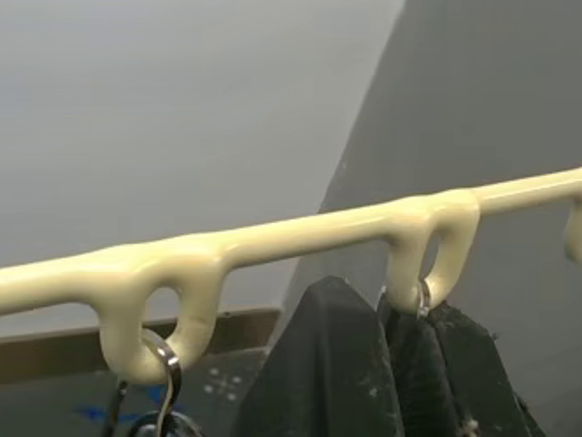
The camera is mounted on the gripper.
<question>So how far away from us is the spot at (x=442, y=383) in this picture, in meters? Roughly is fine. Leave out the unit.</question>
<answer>0.07</answer>
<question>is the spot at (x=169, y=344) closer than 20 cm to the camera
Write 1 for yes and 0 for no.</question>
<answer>1</answer>
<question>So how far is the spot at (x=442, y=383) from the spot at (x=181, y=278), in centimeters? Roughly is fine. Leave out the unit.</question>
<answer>3</answer>
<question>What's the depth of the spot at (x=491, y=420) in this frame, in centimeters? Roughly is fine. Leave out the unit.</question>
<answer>7</answer>
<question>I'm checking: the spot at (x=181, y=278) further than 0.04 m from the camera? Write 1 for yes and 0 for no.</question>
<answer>1</answer>
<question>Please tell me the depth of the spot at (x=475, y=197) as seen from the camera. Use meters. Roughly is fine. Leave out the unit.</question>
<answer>0.10</answer>
